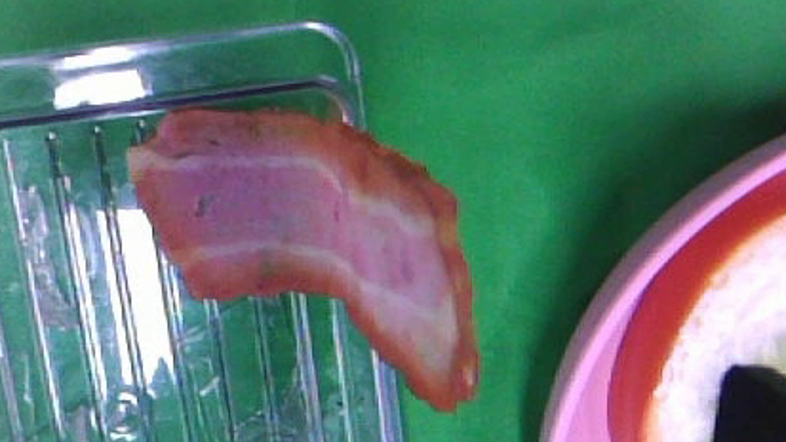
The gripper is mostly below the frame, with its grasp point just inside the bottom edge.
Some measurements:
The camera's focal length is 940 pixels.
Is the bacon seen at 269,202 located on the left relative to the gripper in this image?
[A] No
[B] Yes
B
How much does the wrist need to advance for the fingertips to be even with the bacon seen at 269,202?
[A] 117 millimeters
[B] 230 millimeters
A
